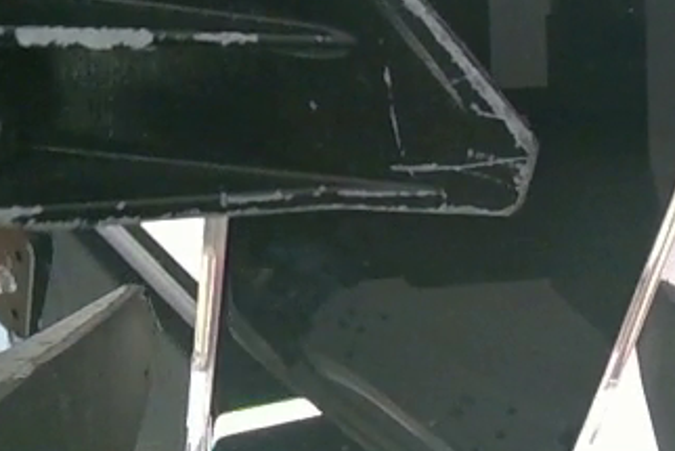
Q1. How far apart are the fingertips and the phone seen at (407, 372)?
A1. approximately 1.4 centimeters

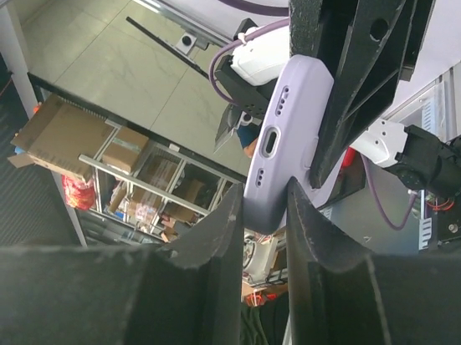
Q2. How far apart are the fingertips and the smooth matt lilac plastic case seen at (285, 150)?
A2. approximately 2.5 centimeters

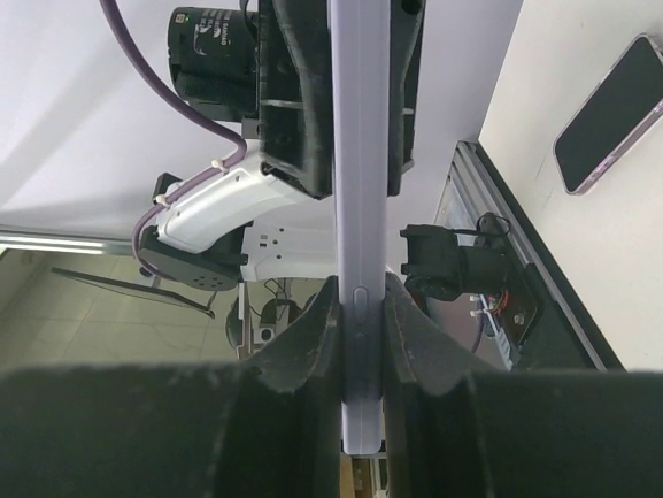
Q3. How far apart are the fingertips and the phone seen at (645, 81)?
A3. approximately 34.6 centimeters

